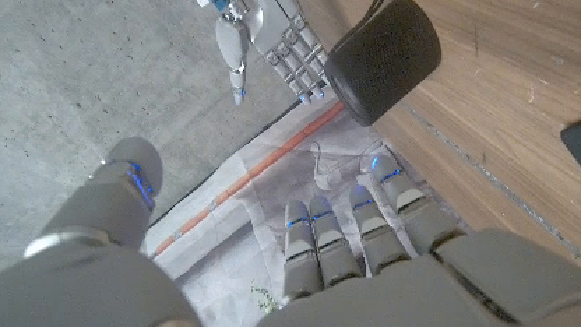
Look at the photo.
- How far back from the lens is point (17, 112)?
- Approx. 0.892 m.
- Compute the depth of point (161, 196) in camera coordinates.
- Approx. 1.165 m.
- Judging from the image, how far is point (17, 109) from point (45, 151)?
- Approx. 0.117 m.
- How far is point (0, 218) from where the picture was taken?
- Approx. 1.022 m.
